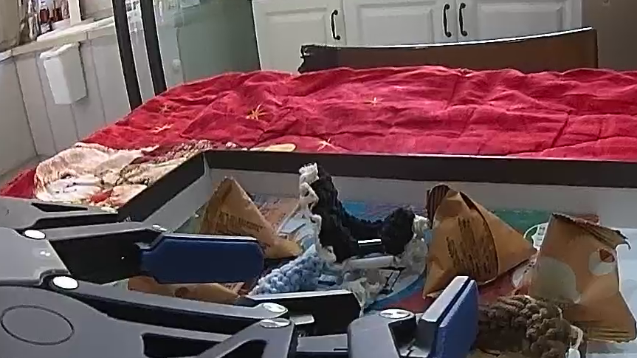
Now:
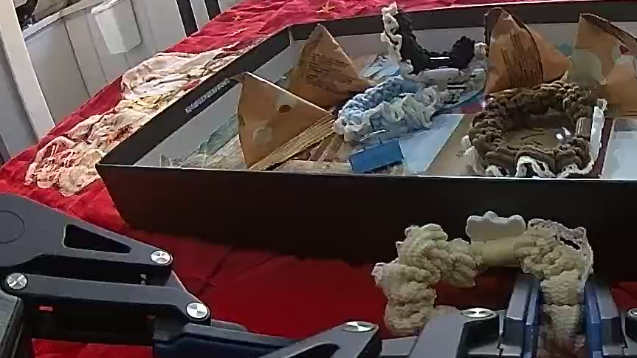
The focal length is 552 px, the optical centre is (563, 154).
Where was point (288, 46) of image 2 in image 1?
[203, 175]
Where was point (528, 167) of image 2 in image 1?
out of view
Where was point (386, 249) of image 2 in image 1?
out of view
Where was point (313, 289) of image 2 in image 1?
out of view
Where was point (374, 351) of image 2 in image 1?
on the gripper
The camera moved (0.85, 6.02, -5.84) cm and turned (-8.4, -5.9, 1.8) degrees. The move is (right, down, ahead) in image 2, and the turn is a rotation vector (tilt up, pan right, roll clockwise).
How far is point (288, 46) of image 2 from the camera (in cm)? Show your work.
Same point in image 1: (203, 175)
Lens distortion: too large to triangulate
Depth by eye ≈ 40.3 cm
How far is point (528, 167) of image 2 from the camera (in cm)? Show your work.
Same point in image 1: out of view, so can't triangulate
Depth by eye ≈ 22.1 cm
